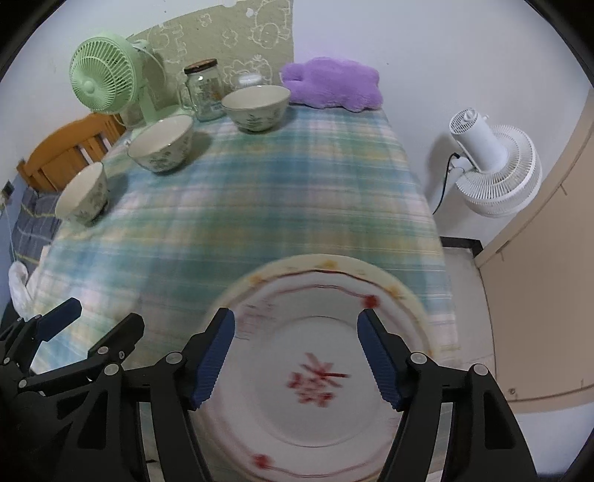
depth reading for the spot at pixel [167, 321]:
215 mm
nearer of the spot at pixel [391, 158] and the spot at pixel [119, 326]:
the spot at pixel [119, 326]
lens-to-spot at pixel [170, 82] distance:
418 mm
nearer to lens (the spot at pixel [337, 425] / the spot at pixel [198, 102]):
the spot at pixel [337, 425]
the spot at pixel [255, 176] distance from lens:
318 mm
